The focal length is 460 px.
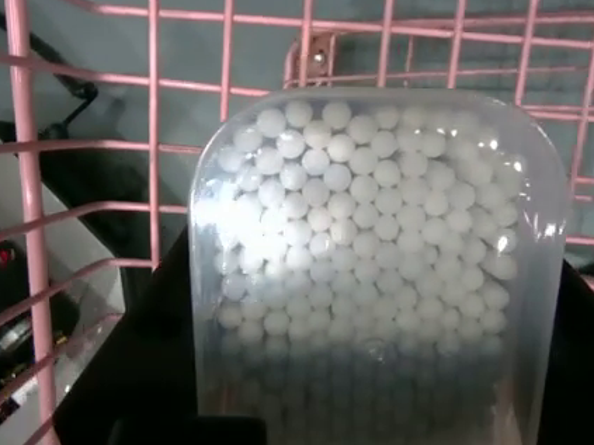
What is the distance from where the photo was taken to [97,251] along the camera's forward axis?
2.024ft

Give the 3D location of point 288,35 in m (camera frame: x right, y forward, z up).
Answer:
(-0.015, 0.754, 0.306)

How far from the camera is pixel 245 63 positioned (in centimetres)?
76.3

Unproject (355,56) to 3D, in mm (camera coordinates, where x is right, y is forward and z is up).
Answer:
(89, 701, 254)

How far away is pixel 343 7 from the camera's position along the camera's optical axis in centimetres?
71.9

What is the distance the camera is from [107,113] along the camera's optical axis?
2.626 ft

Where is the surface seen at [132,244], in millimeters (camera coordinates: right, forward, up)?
(-254, 721, -35)

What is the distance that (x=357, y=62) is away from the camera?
0.700m

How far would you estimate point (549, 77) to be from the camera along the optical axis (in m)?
0.700

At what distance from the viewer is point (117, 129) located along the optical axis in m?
0.802

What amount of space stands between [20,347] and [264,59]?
22.30 inches

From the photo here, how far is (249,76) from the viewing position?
768 mm

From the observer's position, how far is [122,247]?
688mm
